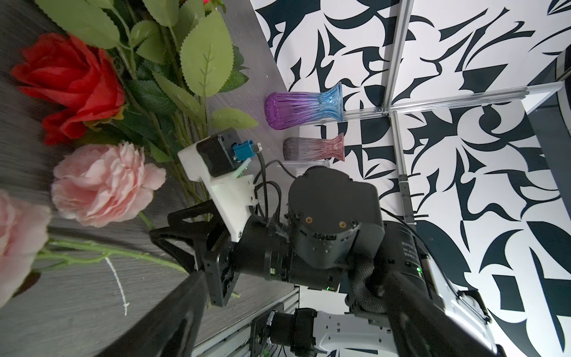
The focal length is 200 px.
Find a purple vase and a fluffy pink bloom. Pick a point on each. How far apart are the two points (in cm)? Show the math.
Purple vase: at (292, 108), depth ~ 57.3 cm
Fluffy pink bloom: at (104, 185), depth ~ 15.6 cm
Offset across the image ~ 23.1 cm
Depth offset = 57.3 - 15.6 = 41.7 cm
Total distance = sqrt(offset across the image**2 + depth offset**2) = sqrt(23.1**2 + 41.7**2) = 47.7 cm
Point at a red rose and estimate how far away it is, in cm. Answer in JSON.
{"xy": [68, 72], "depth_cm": 13.9}
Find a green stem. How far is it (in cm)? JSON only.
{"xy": [82, 246], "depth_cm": 17.9}
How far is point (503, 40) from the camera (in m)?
0.64
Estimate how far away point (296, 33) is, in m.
0.65
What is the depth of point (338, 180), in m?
0.15
